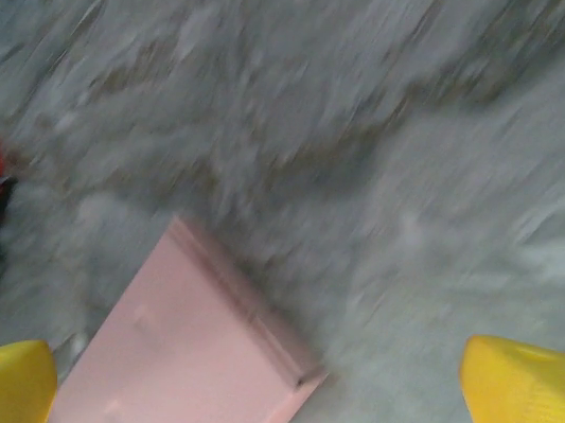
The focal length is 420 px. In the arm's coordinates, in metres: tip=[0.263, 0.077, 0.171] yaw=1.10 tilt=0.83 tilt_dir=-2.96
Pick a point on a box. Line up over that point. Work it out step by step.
Box: at (179, 373)
Going straight down, the gripper lands at: (421, 309)
Gap right in the picture ~ -0.140 m
Gap up in the picture ~ -0.040 m
Picture right, in the arm's axes = (cos(yaw), sin(yaw)) = (cos(1.10), sin(1.10)) = (0.454, 0.891)
Picture up, in the arm's axes = (-sin(yaw), cos(yaw)) = (-0.891, 0.454)
Move = gap right * picture right + gap up * picture up = -0.140 * (0.454, 0.891) + (-0.040) * (-0.891, 0.454) = (-0.028, -0.143) m
Target = tip + move = (0.263, 0.077) + (-0.028, -0.143) = (0.235, -0.066) m
Length of the move = sqrt((-0.028)**2 + (-0.143)**2) = 0.146 m
Lined up to begin with (within 0.02 m)? 0.146 >= 0.02, so no
